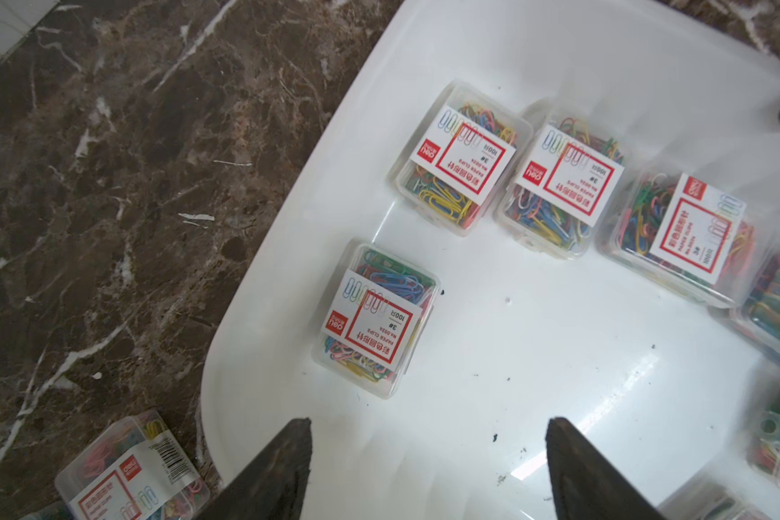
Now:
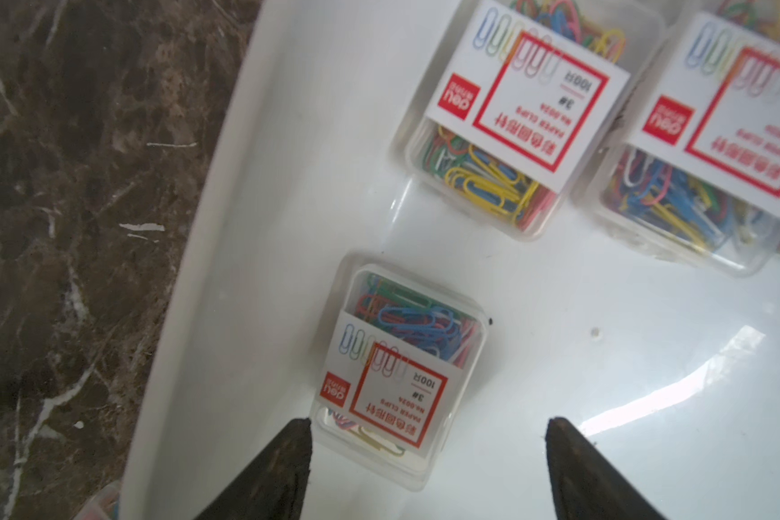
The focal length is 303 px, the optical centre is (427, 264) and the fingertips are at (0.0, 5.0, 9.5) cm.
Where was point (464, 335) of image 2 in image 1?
[425, 294]
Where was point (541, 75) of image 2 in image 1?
[472, 145]
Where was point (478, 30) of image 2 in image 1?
[440, 119]
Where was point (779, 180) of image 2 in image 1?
[588, 207]
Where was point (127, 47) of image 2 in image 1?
[213, 100]
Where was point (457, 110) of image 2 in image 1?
[427, 157]
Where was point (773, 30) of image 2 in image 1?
[585, 138]
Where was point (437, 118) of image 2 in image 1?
[416, 161]
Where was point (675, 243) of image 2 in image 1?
[546, 240]
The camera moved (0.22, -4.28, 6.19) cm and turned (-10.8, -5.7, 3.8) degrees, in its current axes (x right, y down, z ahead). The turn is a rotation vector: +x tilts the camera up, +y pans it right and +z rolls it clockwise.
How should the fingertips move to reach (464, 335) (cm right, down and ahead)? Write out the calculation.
Match in image 1: (425, 294)
Lens distortion: small
Without the rotation = (425, 294) rotated by (10.8, 5.7, -3.8) degrees = (455, 236)
Disparity in y = 236 − 335 = -99 px
Pixels from centre = 236 − 264 = -28 px
Depth = (focal length × move down − pixels from centre × move ahead) / disparity = (303 × (-4.28) − (-28) × 6.19) / (-99) = (-1296.84 − (-173.32)) / (-99) = -1123.52 / (-99) = 11.3 cm
Right of the camera ≈ 1.4 cm
Down from the camera ≈ 2.5 cm
Offset = (right, down, depth) − fingertips = (1.4, 2.5, 11.3) − (0.0, 5.0, 9.5) = (1.4, -2.5, 1.8) cm
Between the fingers? no
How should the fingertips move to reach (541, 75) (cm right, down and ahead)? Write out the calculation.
Match in image 1: (472, 145)
Lens distortion: small
Without the rotation = (472, 145) rotated by (10.8, 5.7, -3.8) degrees = (499, 65)
Disparity in x = 499 − 541 = -42 px
Pixels from centre = 499 − 427 = 72 px
Depth = (focal length × move right − pixels from centre × move ahead) / disparity = (303 × 0.22 − 72 × 6.19) / (-42) = (66.66 − 445.68) / (-42) = -379.02 / (-42) = 9.0 cm
Right of the camera ≈ 3.4 cm
Down from the camera ≈ -5.3 cm
Offset = (right, down, depth) − fingertips = (3.4, -5.3, 9.0) − (0.0, 5.0, 9.5) = (3.4, -10.3, -0.5) cm
Between the fingers? no
